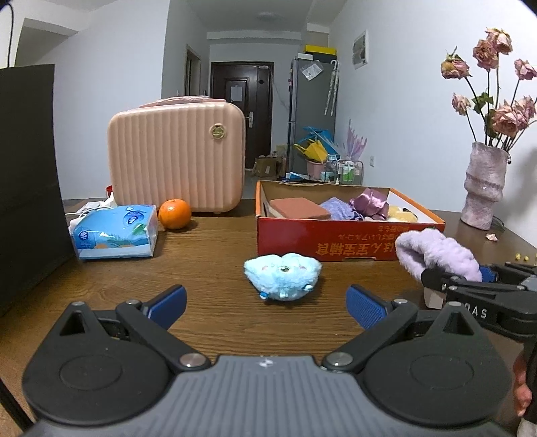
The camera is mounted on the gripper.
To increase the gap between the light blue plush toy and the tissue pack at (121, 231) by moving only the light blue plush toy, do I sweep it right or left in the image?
right
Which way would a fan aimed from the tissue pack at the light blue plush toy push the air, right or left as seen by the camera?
right
